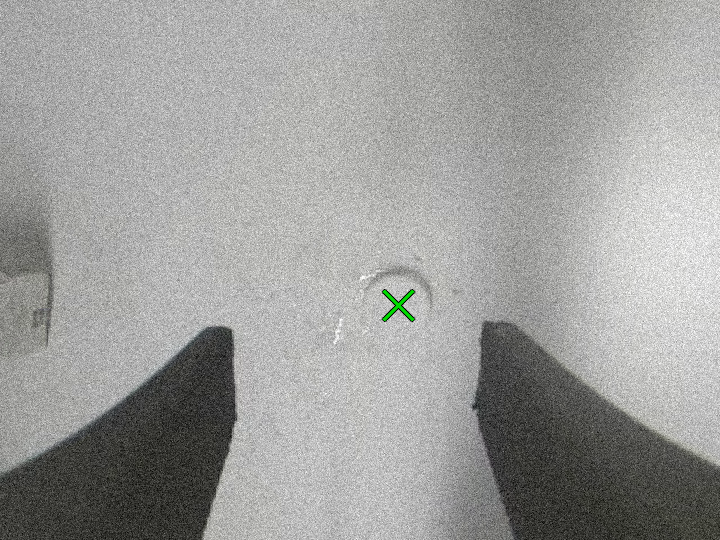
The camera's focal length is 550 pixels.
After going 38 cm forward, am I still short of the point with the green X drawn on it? No.
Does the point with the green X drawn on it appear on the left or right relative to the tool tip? Right.
